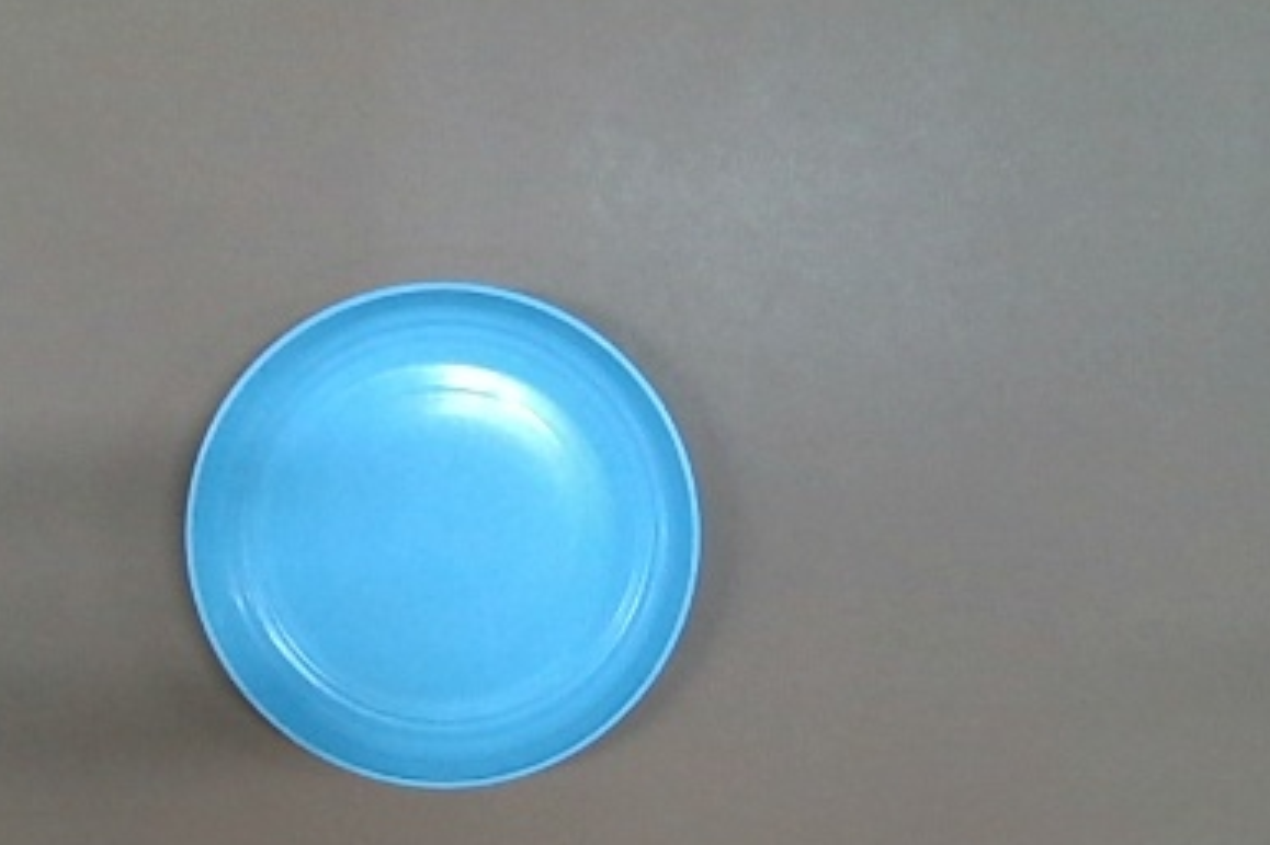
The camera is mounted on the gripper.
Do you know how wide the blue plate at (449, 504) is? Round it. Answer: 8 inches.
Depth to the blue plate at (449, 504), please. Round it. Answer: 20 inches.
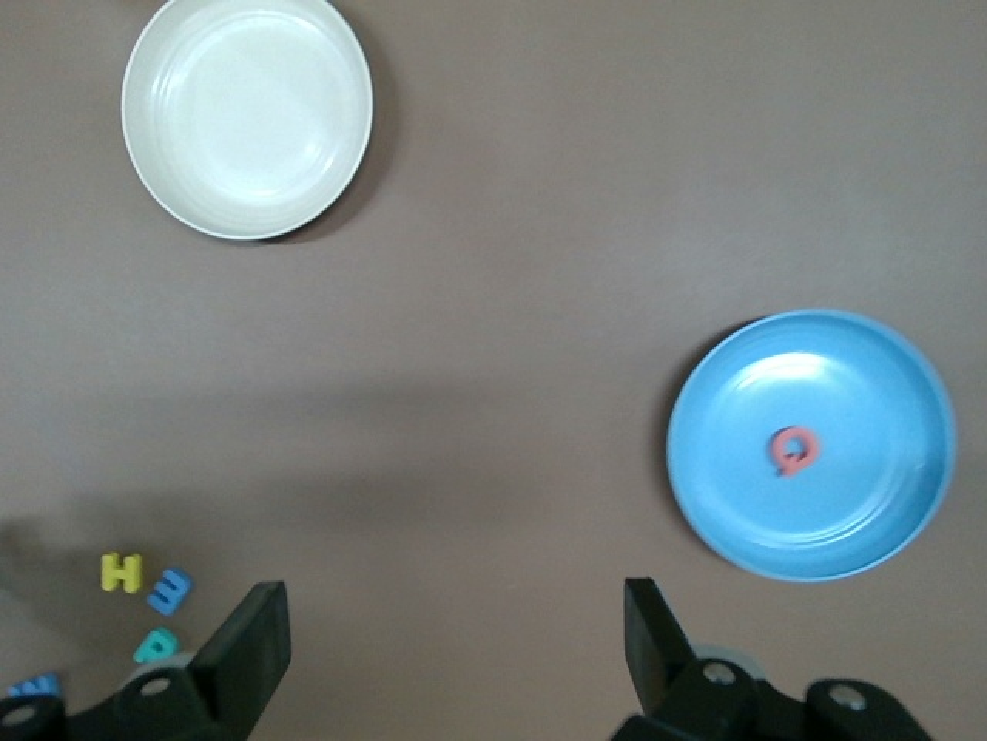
Depth to the blue plate at (813, 431), please. Round it. Answer: 17 inches.
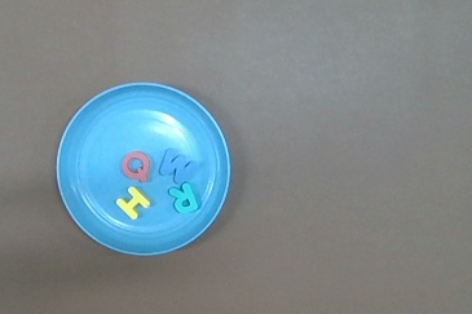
Depth to the blue plate at (144, 153), please. Round it. Answer: 23 inches.
